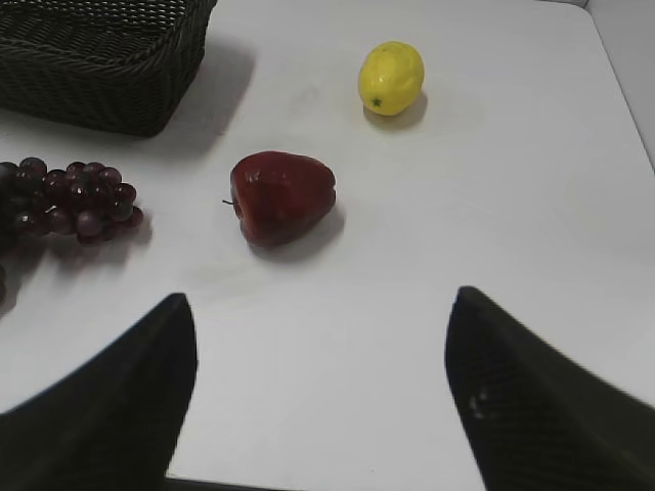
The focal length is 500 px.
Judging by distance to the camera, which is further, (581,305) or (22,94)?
(22,94)

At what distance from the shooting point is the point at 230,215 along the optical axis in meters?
0.417

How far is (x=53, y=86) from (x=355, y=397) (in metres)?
0.339

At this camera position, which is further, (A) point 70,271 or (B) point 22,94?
(B) point 22,94

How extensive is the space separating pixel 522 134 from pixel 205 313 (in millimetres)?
339

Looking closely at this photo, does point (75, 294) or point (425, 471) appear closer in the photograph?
point (425, 471)

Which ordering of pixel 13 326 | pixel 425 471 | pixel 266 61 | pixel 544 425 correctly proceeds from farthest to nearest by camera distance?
pixel 266 61
pixel 13 326
pixel 425 471
pixel 544 425

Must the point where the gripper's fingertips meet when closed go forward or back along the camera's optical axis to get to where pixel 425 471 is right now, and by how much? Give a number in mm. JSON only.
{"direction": "forward", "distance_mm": 188}

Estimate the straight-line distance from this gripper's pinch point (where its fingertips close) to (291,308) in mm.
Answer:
252

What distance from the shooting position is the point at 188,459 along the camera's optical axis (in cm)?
30.7

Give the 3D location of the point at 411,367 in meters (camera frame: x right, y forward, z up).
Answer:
(0.057, 0.347, -0.097)

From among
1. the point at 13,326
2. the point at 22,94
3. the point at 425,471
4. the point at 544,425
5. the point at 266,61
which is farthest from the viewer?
the point at 266,61

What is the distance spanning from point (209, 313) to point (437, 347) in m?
0.165

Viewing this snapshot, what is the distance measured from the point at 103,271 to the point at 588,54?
0.548m

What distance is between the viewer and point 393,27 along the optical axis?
0.587 meters

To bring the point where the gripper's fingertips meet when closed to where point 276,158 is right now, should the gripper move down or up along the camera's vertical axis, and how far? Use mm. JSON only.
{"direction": "up", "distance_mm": 76}

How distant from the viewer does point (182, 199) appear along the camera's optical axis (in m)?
0.426

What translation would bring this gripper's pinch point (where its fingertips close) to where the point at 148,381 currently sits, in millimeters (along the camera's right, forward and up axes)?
(-31, -32, -2)

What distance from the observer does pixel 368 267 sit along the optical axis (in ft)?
1.290

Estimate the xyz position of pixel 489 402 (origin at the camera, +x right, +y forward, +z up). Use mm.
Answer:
(31, 99, -34)

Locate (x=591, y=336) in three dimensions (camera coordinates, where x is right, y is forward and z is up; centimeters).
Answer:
(18.9, 36.7, -7.9)

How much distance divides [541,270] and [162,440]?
0.361 metres

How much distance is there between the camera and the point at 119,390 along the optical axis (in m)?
0.078

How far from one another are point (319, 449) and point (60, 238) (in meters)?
0.256

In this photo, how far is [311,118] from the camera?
491mm

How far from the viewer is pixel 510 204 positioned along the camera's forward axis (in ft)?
1.433

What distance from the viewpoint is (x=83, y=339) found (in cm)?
35.0
